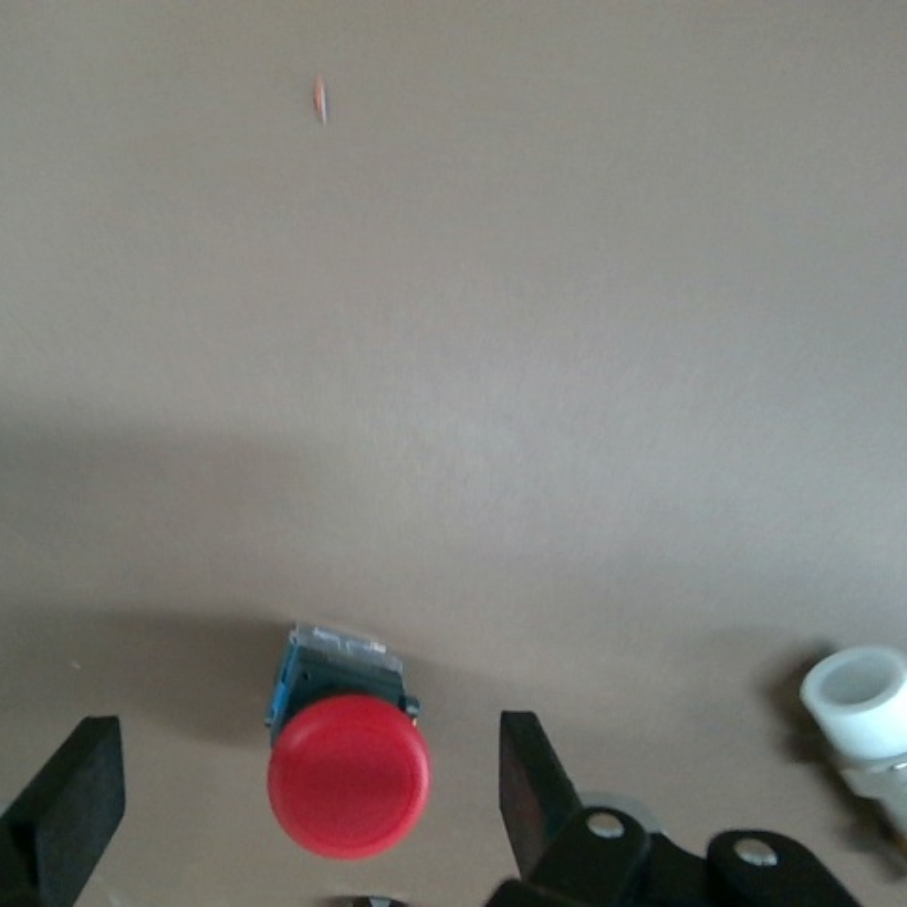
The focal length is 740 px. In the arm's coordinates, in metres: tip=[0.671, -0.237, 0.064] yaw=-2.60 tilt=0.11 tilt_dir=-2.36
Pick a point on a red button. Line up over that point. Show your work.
Red button: at (348, 773)
Where the gripper would land: (313, 738)
Gap right in the image: about 0.008 m
Gap up in the image: about -0.008 m
Image right, in the arm's axes = (cos(yaw), sin(yaw)) = (cos(-2.60), sin(-2.60)) = (-0.857, -0.516)
Image up, in the arm's axes = (-sin(yaw), cos(yaw)) = (0.516, -0.857)
Move = gap right * image right + gap up * image up = 0.008 * (-0.857, -0.516) + (-0.008) * (0.516, -0.857) = (-0.011, 0.003) m
Goal = tip + move = (0.671, -0.237) + (-0.011, 0.003) = (0.660, -0.234) m
Length of the move = sqrt((-0.011)^2 + 0.003^2) = 0.011 m
Lined up before the move (within 0.02 m)? 0.011 < 0.02, so yes
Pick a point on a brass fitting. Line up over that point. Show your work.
Brass fitting: at (879, 709)
Where the gripper would land: (313, 738)
Gap right in the image: about 0.174 m
Gap up in the image: about -0.021 m (measured parallel to the ground, though from here the point appears above the landing spot)
Image right, in the arm's axes = (cos(yaw), sin(yaw)) = (cos(-2.60), sin(-2.60)) = (-0.857, -0.516)
Image up, in the arm's axes = (-sin(yaw), cos(yaw)) = (0.516, -0.857)
Move = gap right * image right + gap up * image up = 0.174 * (-0.857, -0.516) + (-0.021) * (0.516, -0.857) = (-0.160, -0.072) m
Goal = tip + move = (0.671, -0.237) + (-0.160, -0.072) = (0.511, -0.309) m
Length of the move = sqrt((-0.160)^2 + (-0.072)^2) = 0.175 m
Lined up before the move (within 0.02 m)? 0.175 >= 0.02, so no
